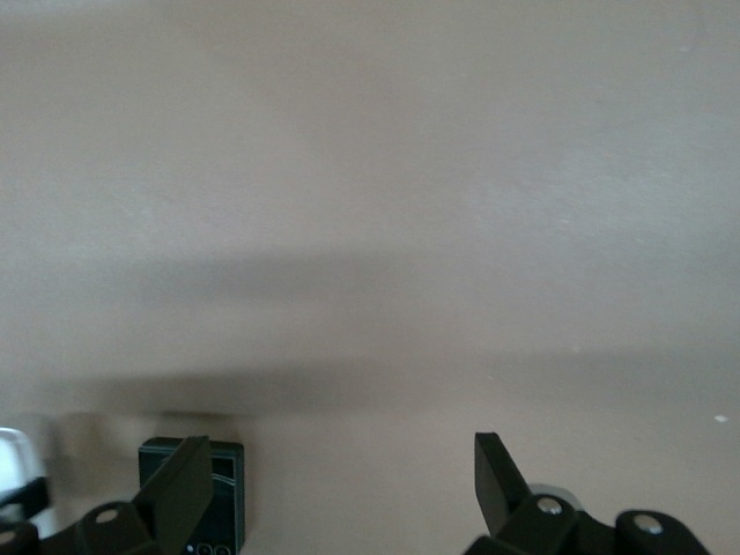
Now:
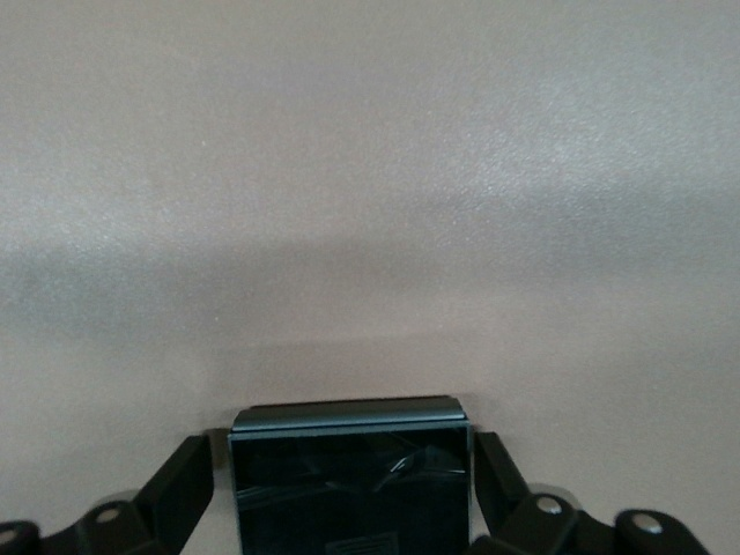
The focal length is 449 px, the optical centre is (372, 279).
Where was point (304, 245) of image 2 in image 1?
[180, 365]
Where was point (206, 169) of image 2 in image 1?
[142, 330]
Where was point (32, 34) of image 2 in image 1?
[79, 271]
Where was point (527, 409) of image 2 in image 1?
[275, 450]
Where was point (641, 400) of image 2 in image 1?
[328, 453]
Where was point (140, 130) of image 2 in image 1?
[117, 311]
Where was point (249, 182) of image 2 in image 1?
[158, 337]
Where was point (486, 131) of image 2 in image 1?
[257, 324]
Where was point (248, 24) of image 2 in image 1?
[161, 273]
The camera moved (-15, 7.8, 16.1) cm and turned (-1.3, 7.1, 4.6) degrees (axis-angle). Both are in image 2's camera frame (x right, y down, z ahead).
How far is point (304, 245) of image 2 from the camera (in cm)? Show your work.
In image 1: (180, 365)
Lens distortion: small
Without the rotation = (180, 365) rotated by (1.3, -7.1, -4.6) degrees = (119, 378)
Shift in x = 119 - 304 = -185 px
Pixels from centre = 119 - 372 = -253 px
Depth = (focal length * move right - pixels from centre * move ahead) / shift = (449 * (-15) - (-253) * 16.1) / (-185) = (-6735 - (-4073.3)) / (-185) = -2661.7 / (-185) = 14.4 cm
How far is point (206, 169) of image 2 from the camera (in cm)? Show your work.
In image 1: (142, 330)
Lens distortion: small
Without the rotation = (142, 330) rotated by (1.3, -7.1, -4.6) degrees = (72, 345)
Shift in y = 345 - 169 = 176 px
Pixels from centre = 345 - 279 = 66 px
Depth = (focal length * move down - pixels from centre * move ahead) / shift = (449 * 7.8 - 66 * 16.1) / 176 = (3502.2 - 1062.6) / 176 = 2439.6 / 176 = 13.9 cm
